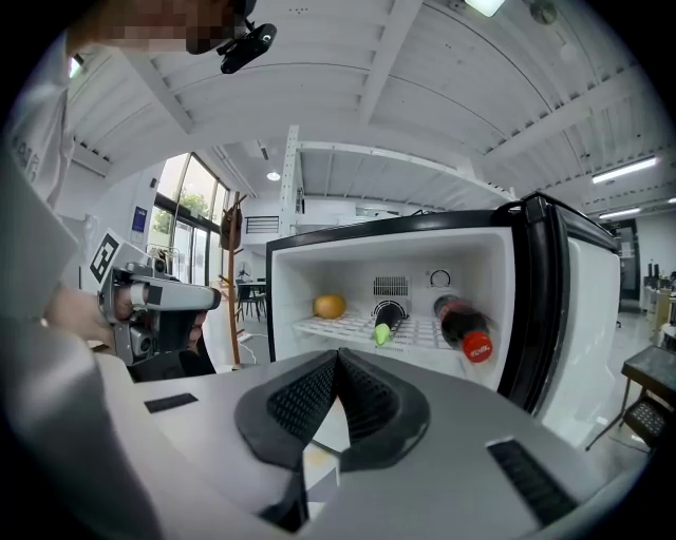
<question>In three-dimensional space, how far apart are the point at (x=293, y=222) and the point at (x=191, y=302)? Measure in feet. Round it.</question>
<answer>2 feet.</answer>
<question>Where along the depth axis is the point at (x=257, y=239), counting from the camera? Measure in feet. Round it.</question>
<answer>20 feet.</answer>
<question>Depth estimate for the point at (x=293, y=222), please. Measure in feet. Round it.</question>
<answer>2 feet.</answer>
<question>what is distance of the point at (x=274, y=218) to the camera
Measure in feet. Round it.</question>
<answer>20 feet.</answer>
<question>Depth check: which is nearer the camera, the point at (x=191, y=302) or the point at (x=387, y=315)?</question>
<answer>The point at (x=191, y=302).</answer>
